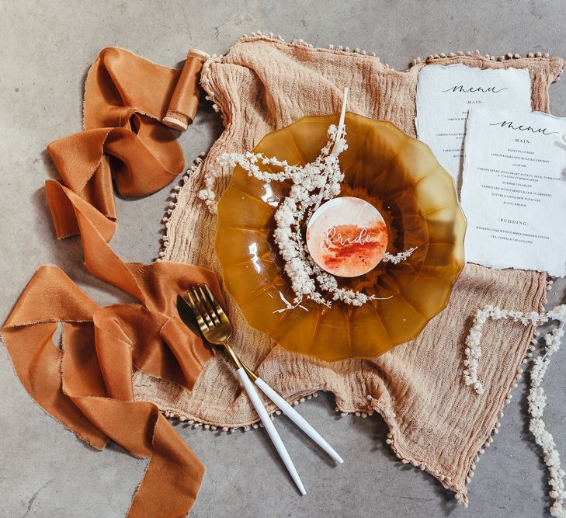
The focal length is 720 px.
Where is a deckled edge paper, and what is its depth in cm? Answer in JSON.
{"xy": [456, 102], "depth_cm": 68.4}
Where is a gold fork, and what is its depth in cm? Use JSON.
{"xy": [220, 337], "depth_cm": 65.5}
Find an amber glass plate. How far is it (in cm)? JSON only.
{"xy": [404, 215], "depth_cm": 62.8}
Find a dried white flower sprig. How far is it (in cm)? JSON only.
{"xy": [301, 211], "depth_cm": 62.9}
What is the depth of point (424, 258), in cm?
61.7
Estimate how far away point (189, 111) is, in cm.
67.3
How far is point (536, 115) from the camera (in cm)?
68.2
